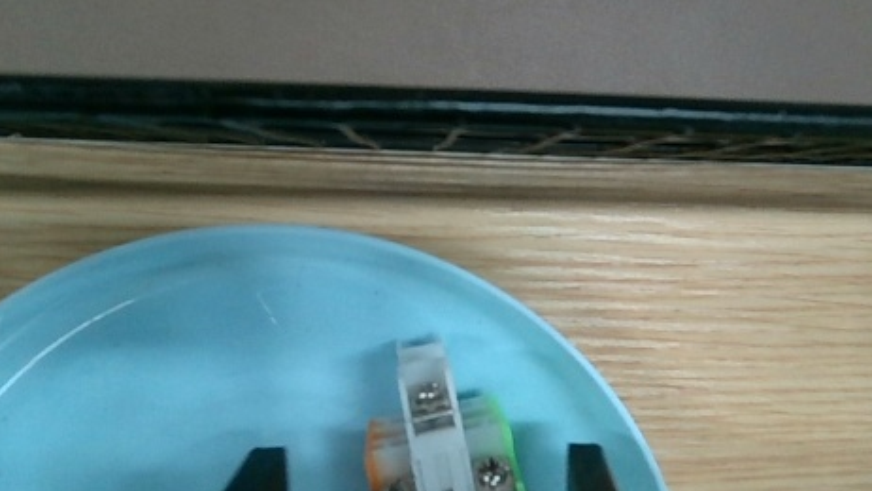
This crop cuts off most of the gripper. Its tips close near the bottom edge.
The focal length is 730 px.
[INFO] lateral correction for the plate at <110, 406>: left: 7cm
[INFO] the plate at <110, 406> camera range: 17cm
